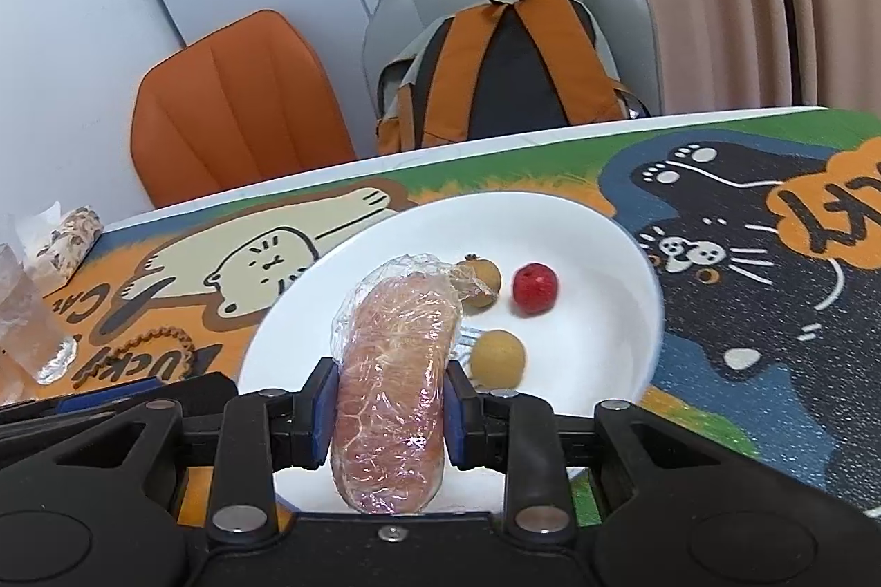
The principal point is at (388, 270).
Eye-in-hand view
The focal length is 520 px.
Question: With axes x right, y down, z forward, give the vector in cm that goes from the camera to the snack packet.
Answer: (-45.1, -0.8, 61.2)

